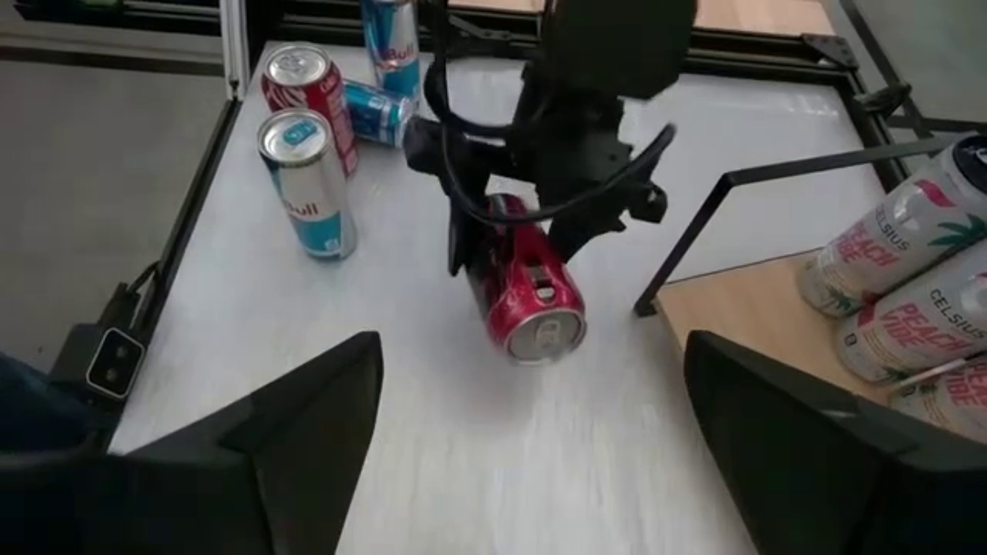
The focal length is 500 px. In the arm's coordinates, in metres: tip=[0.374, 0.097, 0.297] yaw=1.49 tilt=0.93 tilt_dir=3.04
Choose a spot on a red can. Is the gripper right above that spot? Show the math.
Red can: at (528, 293)
Going straight down, the gripper lands at: (491, 528)
Gap right in the image ≈ 0.017 m
Gap up in the image ≈ 0.113 m
Image right, in the arm's axes = (cos(yaw), sin(yaw)) = (cos(1.49), sin(1.49)) = (0.081, 0.997)
Image up, in the arm's axes = (-sin(yaw), cos(yaw)) = (-0.997, 0.081)
Move = gap right × image right + gap up × image up = 0.017 × (0.081, 0.997) + 0.113 × (-0.997, 0.081) = (-0.111, 0.026) m
Goal = tip + move = (0.374, 0.097) + (-0.111, 0.026) = (0.263, 0.123) m
Length of the move = √((-0.111)² + 0.026²) = 0.114 m
Lined up (within 0.02 m)? 0.114 ≥ 0.02, so no
